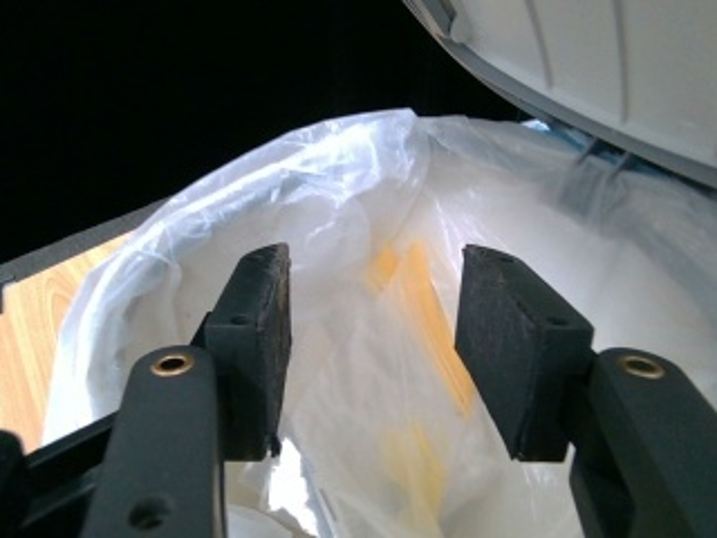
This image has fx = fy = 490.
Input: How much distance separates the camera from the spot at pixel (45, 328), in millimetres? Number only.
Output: 464
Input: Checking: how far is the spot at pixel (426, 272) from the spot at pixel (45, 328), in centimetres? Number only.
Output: 40.2
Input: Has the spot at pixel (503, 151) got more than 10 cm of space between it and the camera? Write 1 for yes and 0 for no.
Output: 1
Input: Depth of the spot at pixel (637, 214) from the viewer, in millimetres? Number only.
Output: 188
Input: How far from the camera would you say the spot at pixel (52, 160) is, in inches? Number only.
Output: 40.9
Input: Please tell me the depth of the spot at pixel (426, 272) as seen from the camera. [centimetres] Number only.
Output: 26.7
